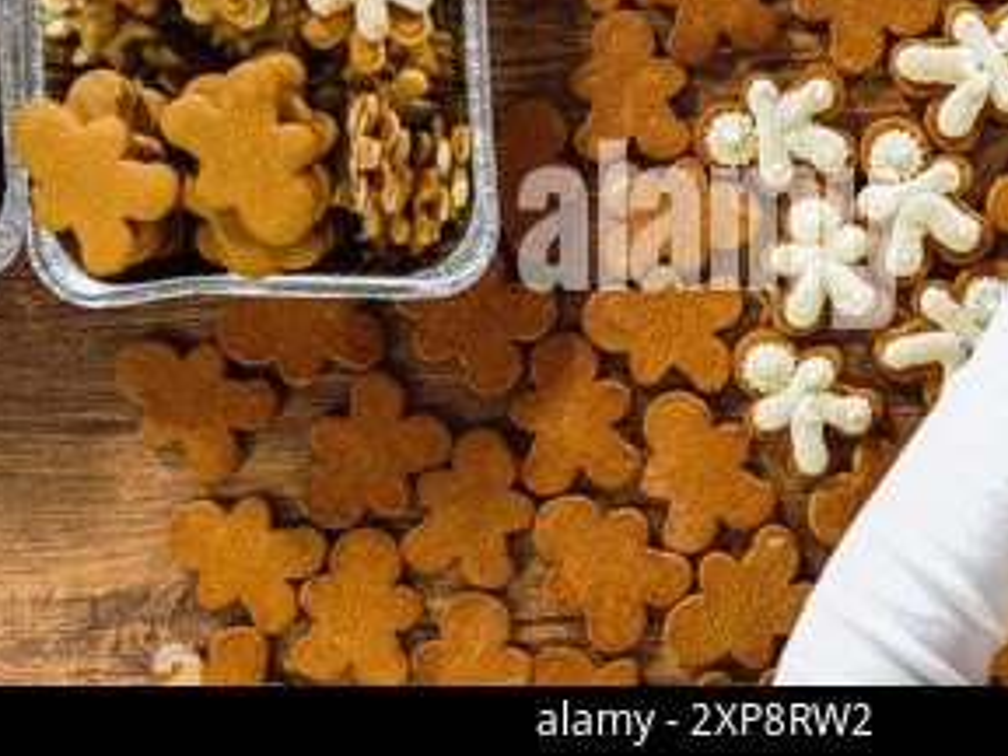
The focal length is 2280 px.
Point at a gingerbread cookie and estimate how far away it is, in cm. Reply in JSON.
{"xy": [96, 173], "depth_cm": 97.3}
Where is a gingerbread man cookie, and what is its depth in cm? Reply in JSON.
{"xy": [978, 68], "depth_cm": 109.0}
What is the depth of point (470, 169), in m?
1.04
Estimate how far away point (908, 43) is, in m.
1.10
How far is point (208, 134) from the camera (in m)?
0.98
